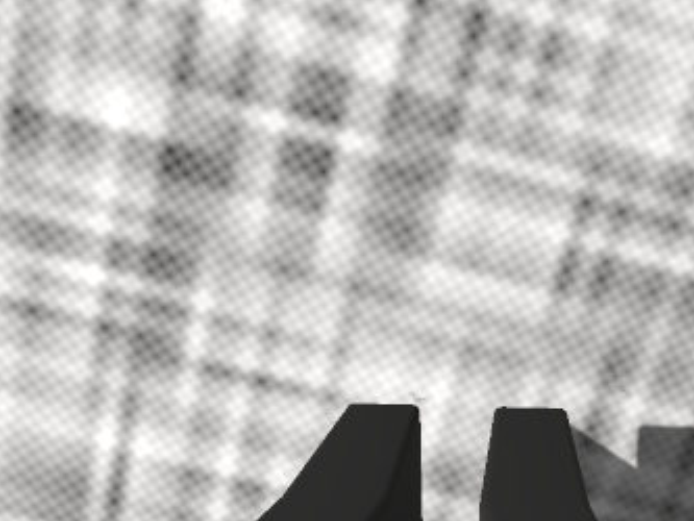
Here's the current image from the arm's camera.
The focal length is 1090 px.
The real-world distance between point [157, 196] and point [620, 438] is approximately 56 mm.
In this image, the depth of point [113, 290] is roughly 123 mm.
Point [157, 196] sits 119 mm from the camera.
Taking depth into account, point [649, 338] and point [115, 161] are 59 mm apart.
The distance separating point [534, 123] and point [294, 161] is roughly 25 mm.
